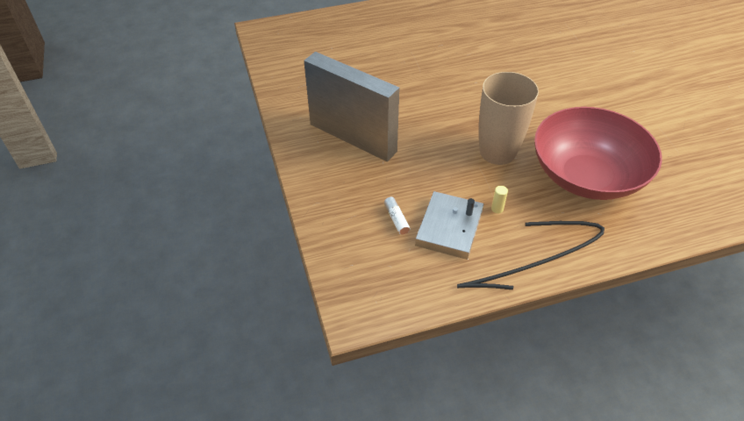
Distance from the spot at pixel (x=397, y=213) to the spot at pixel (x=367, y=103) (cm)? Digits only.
18
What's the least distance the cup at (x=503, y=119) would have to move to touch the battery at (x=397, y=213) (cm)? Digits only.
18
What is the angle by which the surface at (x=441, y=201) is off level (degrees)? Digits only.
0
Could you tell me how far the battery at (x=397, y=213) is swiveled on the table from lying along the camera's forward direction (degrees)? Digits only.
20
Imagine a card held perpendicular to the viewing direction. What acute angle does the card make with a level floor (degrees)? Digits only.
41
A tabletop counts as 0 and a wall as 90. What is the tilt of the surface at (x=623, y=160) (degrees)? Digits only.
34
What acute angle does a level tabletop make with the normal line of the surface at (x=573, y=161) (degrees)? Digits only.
89
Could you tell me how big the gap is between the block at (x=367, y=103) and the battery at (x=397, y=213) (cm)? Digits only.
9
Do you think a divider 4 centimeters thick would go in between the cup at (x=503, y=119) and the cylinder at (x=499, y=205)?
Yes
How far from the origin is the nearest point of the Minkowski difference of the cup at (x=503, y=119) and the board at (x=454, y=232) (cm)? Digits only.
10
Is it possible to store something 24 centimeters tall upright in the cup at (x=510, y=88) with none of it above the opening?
No
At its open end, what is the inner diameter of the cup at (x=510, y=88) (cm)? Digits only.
8
